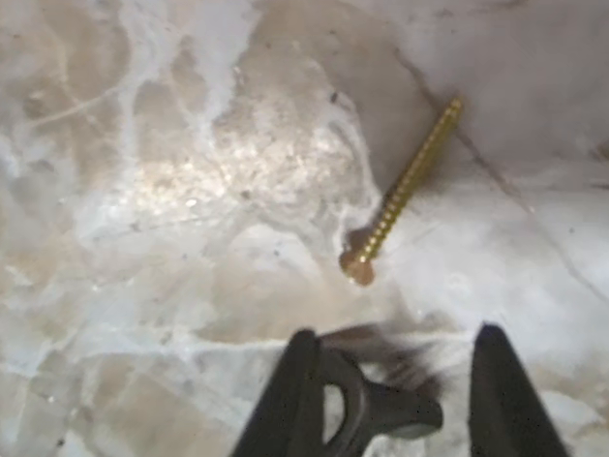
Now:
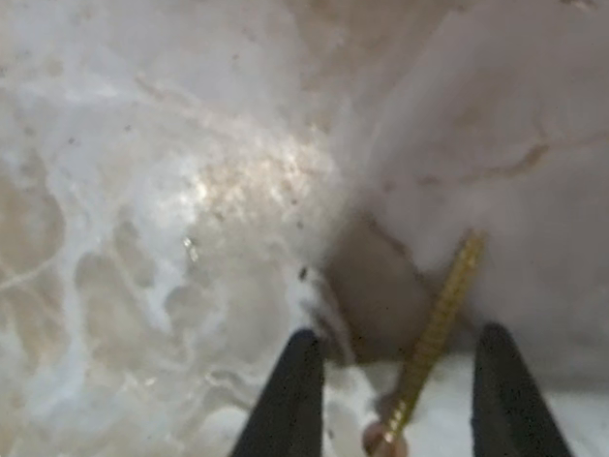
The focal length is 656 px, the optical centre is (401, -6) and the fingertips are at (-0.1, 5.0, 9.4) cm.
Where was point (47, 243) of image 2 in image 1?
[113, 71]
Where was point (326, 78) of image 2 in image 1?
out of view
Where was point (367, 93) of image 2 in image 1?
out of view
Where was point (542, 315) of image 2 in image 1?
[527, 132]
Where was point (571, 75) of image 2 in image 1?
out of view
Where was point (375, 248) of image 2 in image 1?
[396, 73]
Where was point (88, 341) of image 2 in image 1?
[139, 165]
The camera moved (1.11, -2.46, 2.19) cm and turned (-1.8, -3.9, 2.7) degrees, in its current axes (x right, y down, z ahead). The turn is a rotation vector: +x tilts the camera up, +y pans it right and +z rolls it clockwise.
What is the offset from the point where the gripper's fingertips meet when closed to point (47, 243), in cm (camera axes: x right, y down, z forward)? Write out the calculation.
Same point in image 1: (113, 71)
Lens distortion: small
With the camera's turn undone = (113, 71) rotated by (1.8, 3.9, -2.7) degrees = (169, 60)
Parallax in y = 60 − 243 = -183 px
Pixels from centre = 60 − (-6) = 66 px
Depth = (focal length × move down − pixels from centre × move ahead) / parallax = (656 × (-2.46) − 66 × 2.19) / (-183) = (-1613.76 − 144.54) / (-183) = -1758.3 / (-183) = 9.6 cm
Right of the camera ≈ -5.2 cm
Down from the camera ≈ 3.4 cm
From the fingertips = (right, down, depth) − fingertips = (-5.2, 3.4, 9.6) − (-0.1, 5.0, 9.4) = (-5.1, -1.6, 0.2) cm
Is that point where the fingertips would close? no
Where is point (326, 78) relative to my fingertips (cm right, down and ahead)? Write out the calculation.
Same point in image 1: out of view, so can't triangulate
Estimated depth ≈ 8.7 cm
Right of the camera = (x − centre x) × depth / focal length = (326 − 401) × 8.7 / 656 = -1.0 cm
Down from the camera = (y − centre y) × depth / focal length = (78 − (-6)) × 8.7 / 656 = 1.1 cm
From the fingertips = (right, down, depth) − fingertips = (-1.0, 1.1, 8.7) − (-0.1, 5.0, 9.4) = (-0.9, -3.9, -0.7) cm
Is that point where the fingertips would close? no
